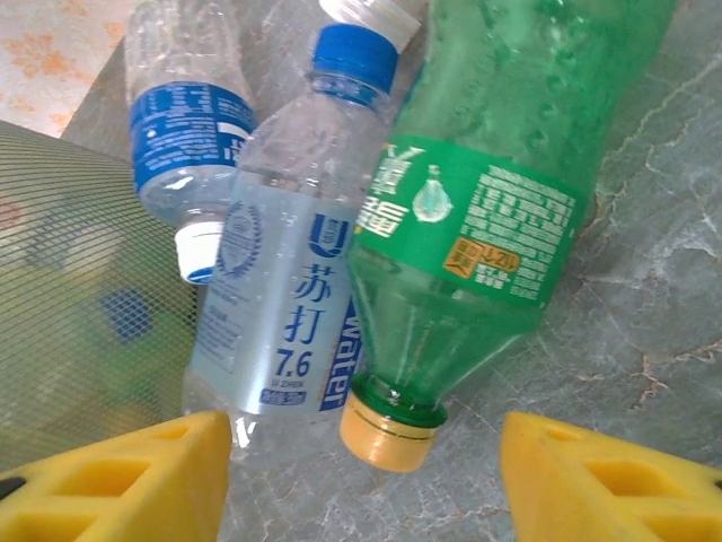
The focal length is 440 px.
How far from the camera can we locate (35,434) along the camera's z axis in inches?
7.31

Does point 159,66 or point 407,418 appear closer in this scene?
point 407,418

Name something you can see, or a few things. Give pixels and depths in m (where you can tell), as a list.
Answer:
- green bottle (485, 203): 0.102 m
- soda-water bottle (295, 294)

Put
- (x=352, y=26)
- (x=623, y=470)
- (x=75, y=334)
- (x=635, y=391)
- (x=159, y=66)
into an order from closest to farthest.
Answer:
(x=623, y=470), (x=635, y=391), (x=352, y=26), (x=75, y=334), (x=159, y=66)

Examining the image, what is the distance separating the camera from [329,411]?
0.556 feet

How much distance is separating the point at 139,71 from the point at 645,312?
0.787 ft

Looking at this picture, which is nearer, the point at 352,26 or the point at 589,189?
the point at 589,189

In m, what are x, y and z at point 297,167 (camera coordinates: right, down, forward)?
(-0.022, -0.033, 0.145)

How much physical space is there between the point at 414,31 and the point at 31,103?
1.628 ft

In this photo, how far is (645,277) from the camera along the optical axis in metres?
0.129

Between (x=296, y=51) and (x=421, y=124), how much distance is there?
6.43 inches

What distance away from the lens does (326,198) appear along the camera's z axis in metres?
0.144

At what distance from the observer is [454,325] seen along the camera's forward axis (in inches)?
4.43

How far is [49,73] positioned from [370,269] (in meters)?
0.510

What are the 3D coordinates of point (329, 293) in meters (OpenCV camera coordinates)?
(-0.012, 0.009, 0.152)

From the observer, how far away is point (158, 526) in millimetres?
63

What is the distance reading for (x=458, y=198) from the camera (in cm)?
10.3

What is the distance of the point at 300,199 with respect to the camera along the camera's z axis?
143 millimetres
